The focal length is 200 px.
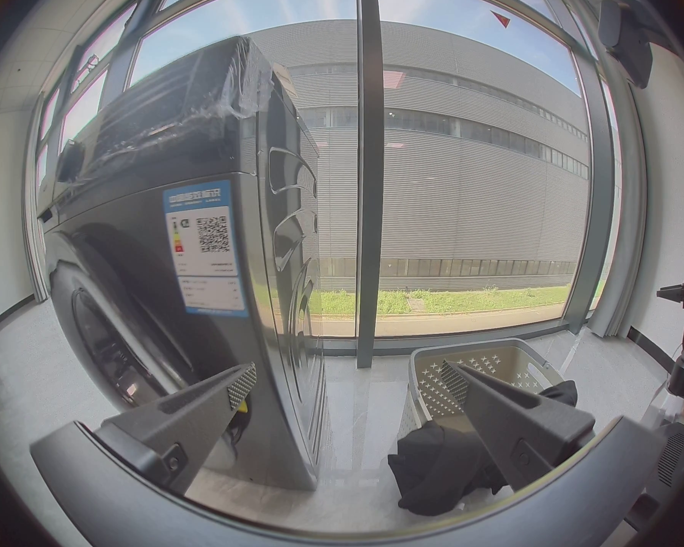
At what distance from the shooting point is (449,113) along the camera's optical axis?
1.956ft

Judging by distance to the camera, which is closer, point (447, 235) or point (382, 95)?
point (382, 95)

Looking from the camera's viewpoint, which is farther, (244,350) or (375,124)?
(375,124)

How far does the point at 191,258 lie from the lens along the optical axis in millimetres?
139

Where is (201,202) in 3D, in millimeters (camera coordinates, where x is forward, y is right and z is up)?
(123, -104, 52)

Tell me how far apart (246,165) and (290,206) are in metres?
0.119

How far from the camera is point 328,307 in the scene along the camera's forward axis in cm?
89.8

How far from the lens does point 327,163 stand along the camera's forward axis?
686 mm

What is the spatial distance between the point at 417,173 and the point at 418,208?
140 millimetres

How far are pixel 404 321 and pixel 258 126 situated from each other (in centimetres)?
95.6

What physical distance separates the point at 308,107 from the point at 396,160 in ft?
1.322

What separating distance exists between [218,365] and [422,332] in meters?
0.972

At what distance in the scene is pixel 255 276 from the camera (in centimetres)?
15.6

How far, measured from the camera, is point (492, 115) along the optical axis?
57.6 cm

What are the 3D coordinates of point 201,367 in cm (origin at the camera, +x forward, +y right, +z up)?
(18.4, -15.8, -10.7)

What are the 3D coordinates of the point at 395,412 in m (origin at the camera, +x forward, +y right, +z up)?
(0.625, 0.193, -0.511)

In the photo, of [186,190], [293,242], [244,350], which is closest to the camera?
[186,190]

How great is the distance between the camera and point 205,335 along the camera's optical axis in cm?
16.7

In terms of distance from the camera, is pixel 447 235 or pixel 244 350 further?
pixel 447 235

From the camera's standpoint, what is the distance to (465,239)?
0.788 m

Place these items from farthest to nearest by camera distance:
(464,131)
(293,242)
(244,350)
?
1. (464,131)
2. (293,242)
3. (244,350)

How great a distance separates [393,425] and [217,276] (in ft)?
2.412

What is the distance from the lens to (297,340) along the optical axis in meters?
0.279
